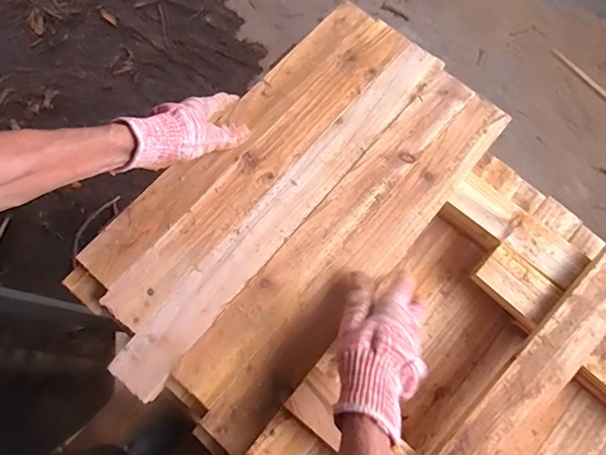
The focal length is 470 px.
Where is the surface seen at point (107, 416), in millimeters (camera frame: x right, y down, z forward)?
(-502, 486, 1175)

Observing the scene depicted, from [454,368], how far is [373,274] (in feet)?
0.53

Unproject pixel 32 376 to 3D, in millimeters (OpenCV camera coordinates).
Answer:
(-1186, 653, 1978)

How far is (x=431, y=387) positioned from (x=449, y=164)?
25.7 cm

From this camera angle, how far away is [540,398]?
0.50m

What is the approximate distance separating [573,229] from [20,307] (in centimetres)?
128.5

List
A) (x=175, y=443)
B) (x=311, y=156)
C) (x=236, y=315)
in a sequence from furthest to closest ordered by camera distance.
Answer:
(x=175, y=443), (x=311, y=156), (x=236, y=315)

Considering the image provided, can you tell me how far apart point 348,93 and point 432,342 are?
31.4cm

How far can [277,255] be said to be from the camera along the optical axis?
1.639 feet

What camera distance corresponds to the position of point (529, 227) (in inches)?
23.12

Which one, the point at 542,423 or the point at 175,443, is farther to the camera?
the point at 175,443

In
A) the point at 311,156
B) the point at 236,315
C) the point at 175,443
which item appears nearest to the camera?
the point at 236,315

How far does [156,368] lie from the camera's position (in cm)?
44.9

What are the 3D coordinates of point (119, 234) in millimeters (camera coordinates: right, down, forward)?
(-195, 7, 488)

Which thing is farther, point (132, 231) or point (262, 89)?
point (262, 89)

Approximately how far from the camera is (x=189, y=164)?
51.9 centimetres

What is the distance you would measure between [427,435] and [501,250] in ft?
0.74

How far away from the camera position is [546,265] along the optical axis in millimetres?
572

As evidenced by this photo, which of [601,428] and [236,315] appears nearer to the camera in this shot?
[236,315]

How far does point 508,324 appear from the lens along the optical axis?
0.58m

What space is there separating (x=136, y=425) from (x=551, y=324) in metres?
1.00

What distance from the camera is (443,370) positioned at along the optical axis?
1.830 feet

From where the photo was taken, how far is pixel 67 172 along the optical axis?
1.298 feet
